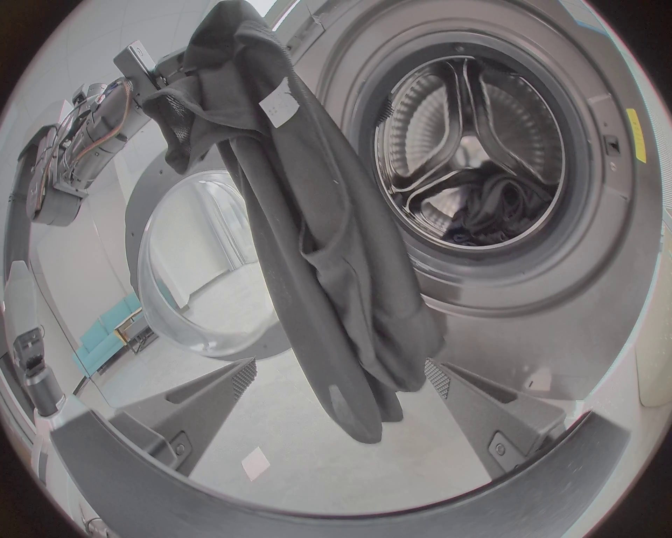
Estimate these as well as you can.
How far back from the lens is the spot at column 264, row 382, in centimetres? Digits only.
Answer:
58
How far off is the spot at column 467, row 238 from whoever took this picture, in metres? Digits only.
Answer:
0.30
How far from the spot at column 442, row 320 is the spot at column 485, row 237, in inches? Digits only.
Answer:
6
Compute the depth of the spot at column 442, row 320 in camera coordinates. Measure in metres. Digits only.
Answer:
0.30
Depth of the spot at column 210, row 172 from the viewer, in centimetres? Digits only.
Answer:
23
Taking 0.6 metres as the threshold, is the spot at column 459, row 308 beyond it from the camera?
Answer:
no
